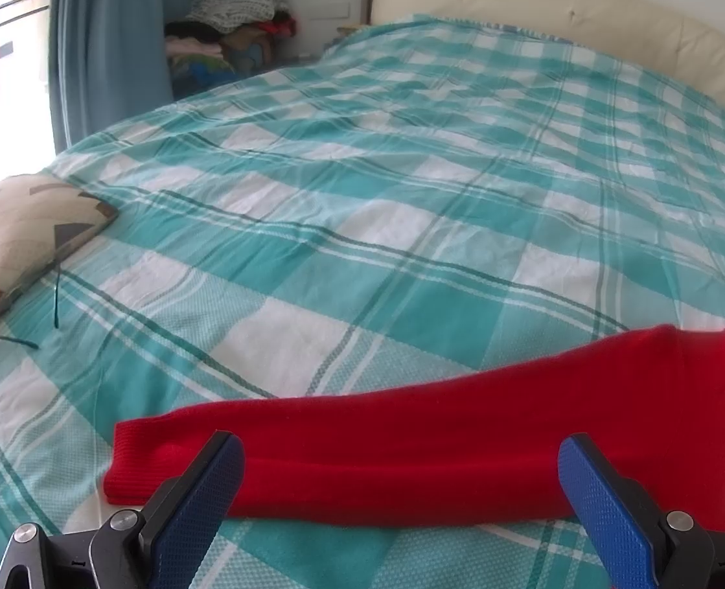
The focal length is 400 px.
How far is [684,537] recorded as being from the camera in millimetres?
49

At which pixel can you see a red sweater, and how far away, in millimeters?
(663, 444), 197 millimeters

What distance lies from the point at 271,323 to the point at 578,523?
0.253 m

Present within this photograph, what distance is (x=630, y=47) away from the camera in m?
0.996

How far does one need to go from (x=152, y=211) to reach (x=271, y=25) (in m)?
1.776

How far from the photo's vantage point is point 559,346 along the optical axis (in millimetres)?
269

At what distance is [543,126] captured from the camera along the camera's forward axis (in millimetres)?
771

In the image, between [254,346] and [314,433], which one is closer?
[314,433]

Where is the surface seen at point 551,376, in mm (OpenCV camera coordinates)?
(128, 55, 248)

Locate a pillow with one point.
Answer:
(16, 223)

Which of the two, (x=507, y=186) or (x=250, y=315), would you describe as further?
(x=507, y=186)

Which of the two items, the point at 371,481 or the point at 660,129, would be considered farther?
the point at 660,129

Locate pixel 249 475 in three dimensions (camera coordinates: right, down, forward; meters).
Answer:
(-0.063, 0.096, 0.195)

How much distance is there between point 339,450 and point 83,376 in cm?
22.0

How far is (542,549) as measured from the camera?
17.0 centimetres

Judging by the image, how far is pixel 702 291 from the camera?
0.312 meters

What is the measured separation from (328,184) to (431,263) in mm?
196

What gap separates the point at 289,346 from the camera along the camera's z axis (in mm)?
283

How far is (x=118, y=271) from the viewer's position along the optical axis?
0.362 meters
